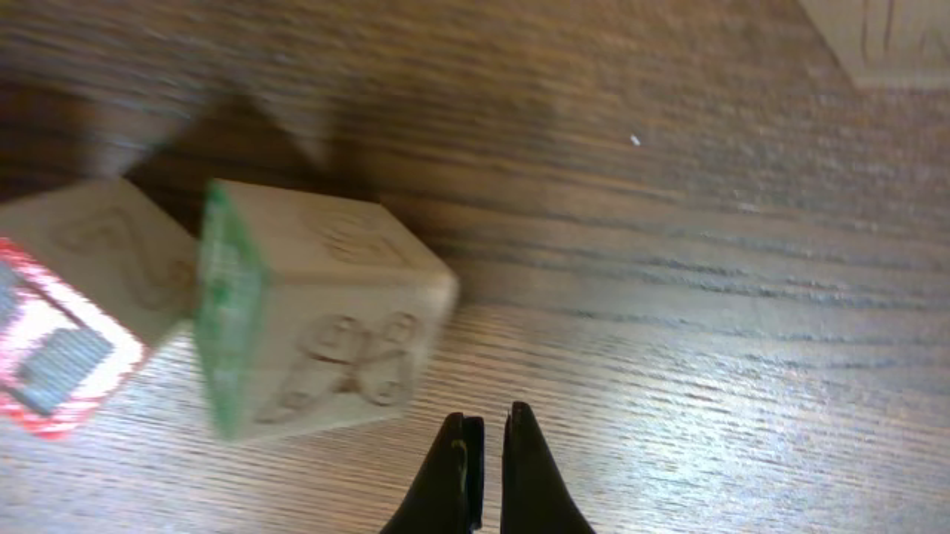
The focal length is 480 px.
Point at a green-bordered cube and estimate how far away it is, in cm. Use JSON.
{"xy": [328, 289], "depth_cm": 6.6}
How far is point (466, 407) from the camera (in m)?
0.116
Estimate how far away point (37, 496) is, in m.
0.127
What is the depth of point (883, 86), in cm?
8.8
